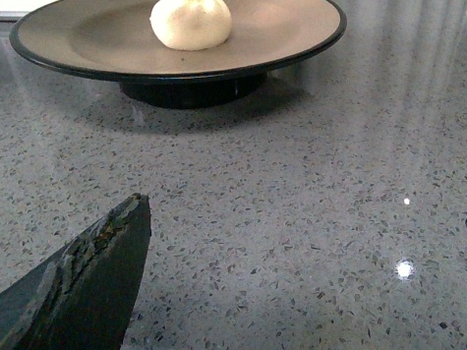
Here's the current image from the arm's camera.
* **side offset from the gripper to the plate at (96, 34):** Left 139 millimetres.
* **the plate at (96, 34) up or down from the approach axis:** Down.
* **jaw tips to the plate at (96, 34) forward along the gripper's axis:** 211 millimetres.
